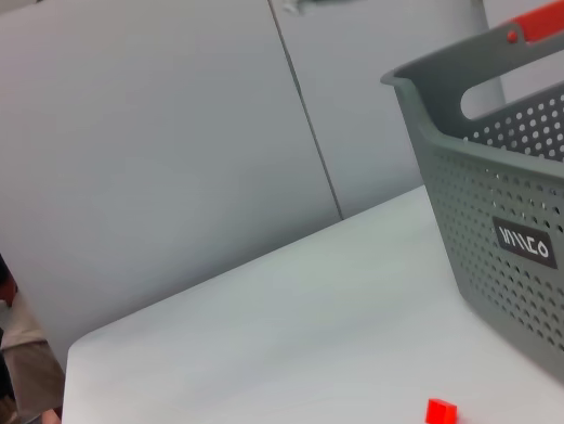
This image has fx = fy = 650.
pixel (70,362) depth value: 71.1 cm.
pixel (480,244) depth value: 44.5 cm.
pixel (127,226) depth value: 78.4 cm.
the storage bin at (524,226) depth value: 37.4 cm.
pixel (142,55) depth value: 74.6 cm.
